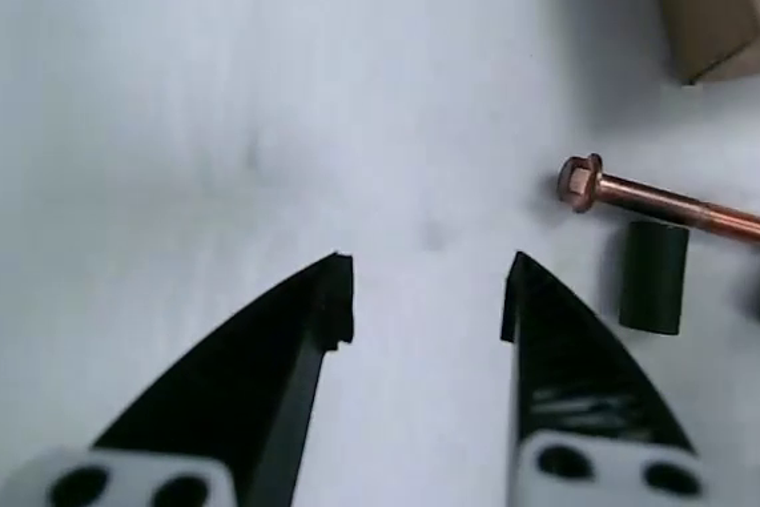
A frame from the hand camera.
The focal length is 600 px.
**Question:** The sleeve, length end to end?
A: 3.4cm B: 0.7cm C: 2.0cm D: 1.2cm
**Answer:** A

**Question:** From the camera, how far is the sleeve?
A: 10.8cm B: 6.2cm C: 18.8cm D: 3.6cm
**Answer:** C

